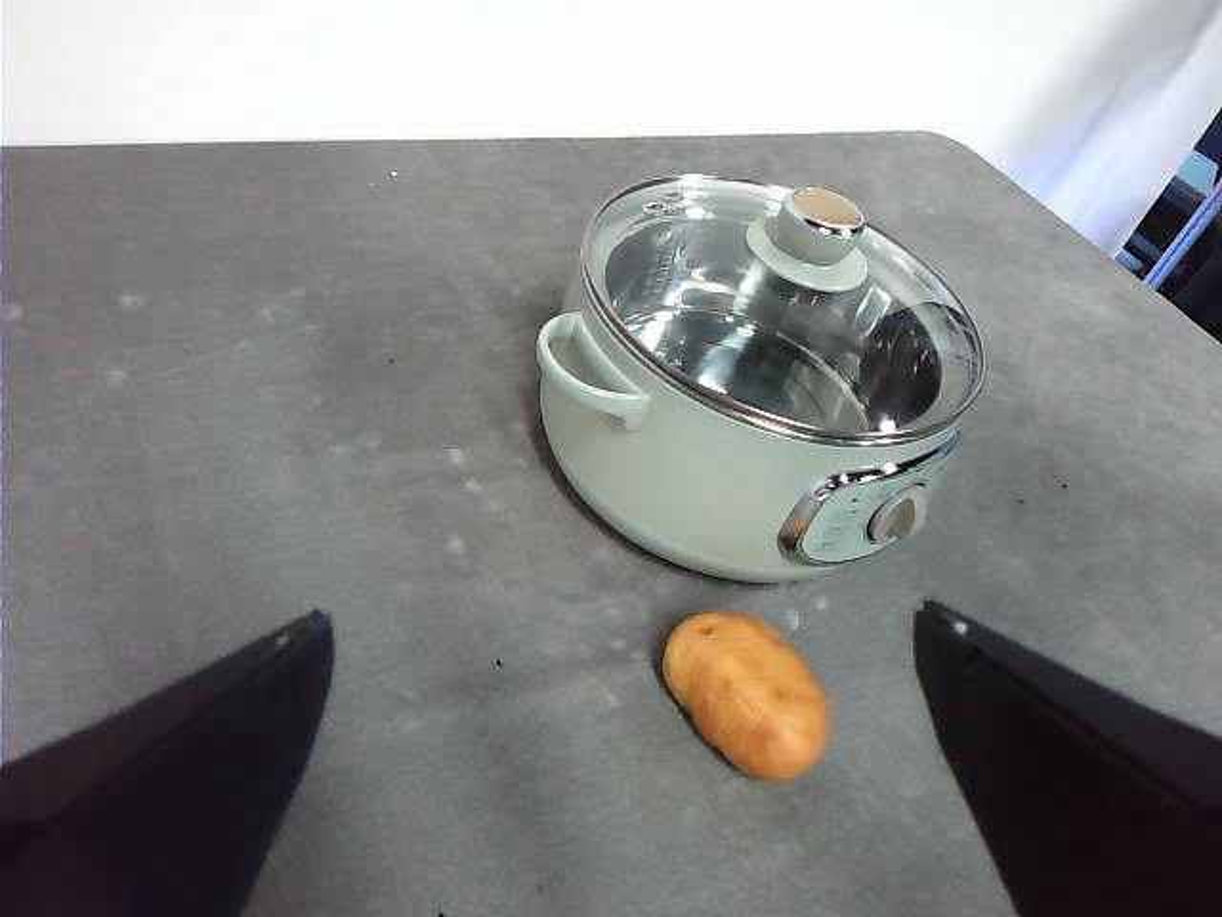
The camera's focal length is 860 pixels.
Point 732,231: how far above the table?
12.3 centimetres
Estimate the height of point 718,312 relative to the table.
7.2 centimetres
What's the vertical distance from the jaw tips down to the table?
28.6 centimetres
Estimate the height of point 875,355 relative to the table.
8.5 centimetres
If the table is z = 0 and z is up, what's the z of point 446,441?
0.0 centimetres
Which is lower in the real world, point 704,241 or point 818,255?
Point 704,241
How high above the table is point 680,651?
2.8 centimetres
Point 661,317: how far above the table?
7.2 centimetres
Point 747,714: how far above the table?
4.3 centimetres
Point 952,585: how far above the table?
0.0 centimetres
